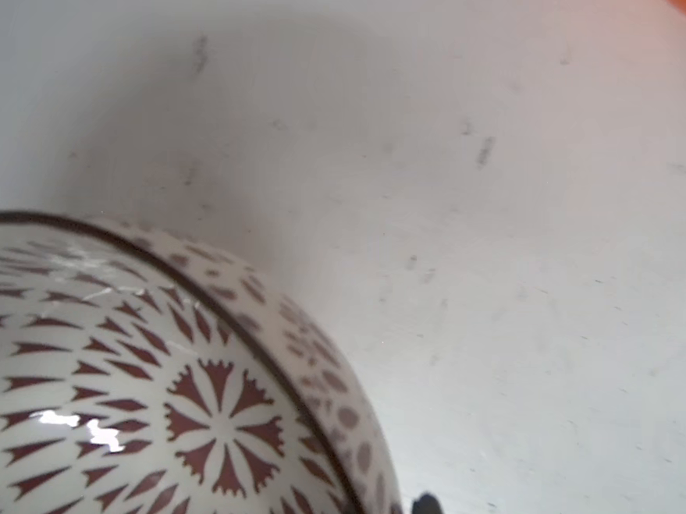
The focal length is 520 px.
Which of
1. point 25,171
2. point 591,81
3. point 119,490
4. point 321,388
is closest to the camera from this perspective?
point 321,388

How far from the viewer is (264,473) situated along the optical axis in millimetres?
128

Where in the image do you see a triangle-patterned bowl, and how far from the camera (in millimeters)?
(88, 435), 130 millimeters

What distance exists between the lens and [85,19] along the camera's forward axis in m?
0.157

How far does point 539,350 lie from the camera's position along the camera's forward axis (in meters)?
0.192

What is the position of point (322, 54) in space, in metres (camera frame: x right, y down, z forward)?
(-0.006, -0.062, 0.168)

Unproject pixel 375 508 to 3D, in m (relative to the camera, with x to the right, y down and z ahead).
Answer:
(0.005, 0.032, 0.075)

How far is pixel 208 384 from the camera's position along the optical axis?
0.429 feet

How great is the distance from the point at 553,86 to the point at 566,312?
7.8 centimetres

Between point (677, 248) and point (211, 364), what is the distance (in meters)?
0.177

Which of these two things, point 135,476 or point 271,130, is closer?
point 135,476

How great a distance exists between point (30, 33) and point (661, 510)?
0.273 metres

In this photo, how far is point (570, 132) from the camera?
183mm

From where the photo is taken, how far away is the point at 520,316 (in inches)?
7.44

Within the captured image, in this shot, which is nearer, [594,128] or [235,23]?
[235,23]

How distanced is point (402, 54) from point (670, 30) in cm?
10.6

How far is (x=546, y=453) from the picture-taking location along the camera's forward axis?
0.647ft

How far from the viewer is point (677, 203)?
7.61 inches
